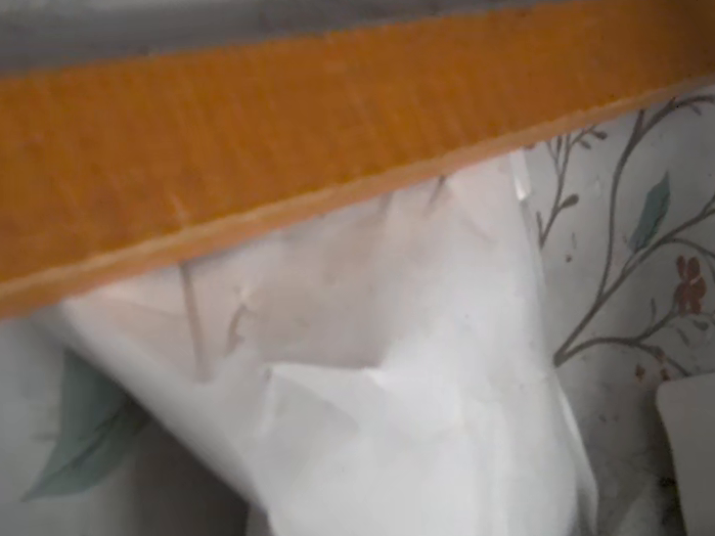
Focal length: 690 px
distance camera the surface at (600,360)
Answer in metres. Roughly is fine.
0.16 m

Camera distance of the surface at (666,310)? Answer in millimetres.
174 mm

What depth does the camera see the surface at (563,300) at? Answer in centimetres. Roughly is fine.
15 cm

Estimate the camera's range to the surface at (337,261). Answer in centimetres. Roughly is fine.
11 cm

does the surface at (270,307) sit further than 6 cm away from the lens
Yes

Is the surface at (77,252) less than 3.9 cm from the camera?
No

